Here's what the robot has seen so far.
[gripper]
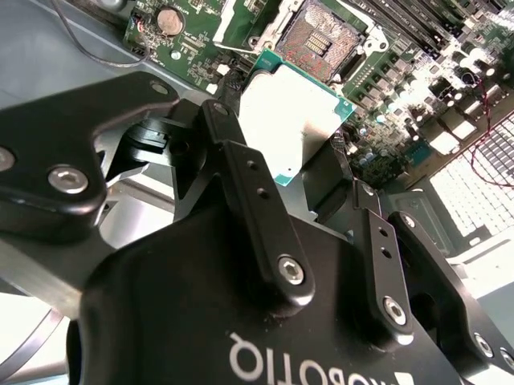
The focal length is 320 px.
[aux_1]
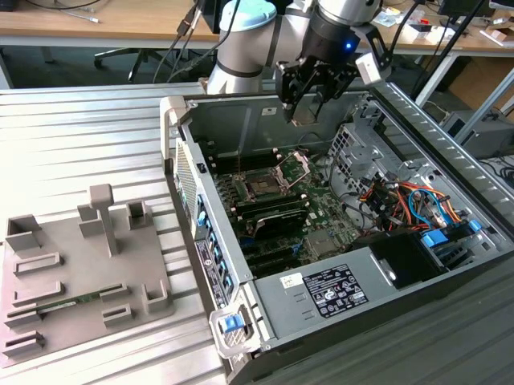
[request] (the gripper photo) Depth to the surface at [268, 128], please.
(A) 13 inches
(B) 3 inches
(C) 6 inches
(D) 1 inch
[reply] (C) 6 inches
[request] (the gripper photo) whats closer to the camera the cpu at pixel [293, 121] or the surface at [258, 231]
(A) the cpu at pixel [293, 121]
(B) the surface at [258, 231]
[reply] (B) the surface at [258, 231]
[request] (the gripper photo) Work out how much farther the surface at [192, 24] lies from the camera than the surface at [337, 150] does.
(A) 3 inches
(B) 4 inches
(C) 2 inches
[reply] (B) 4 inches
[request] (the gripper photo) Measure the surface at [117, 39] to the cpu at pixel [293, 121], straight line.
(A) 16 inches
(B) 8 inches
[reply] (B) 8 inches
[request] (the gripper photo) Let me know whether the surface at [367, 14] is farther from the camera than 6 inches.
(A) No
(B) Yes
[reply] (B) Yes
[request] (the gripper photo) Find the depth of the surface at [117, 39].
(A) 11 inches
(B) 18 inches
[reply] (A) 11 inches
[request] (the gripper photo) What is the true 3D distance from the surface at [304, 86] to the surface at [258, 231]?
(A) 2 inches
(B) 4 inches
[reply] (B) 4 inches
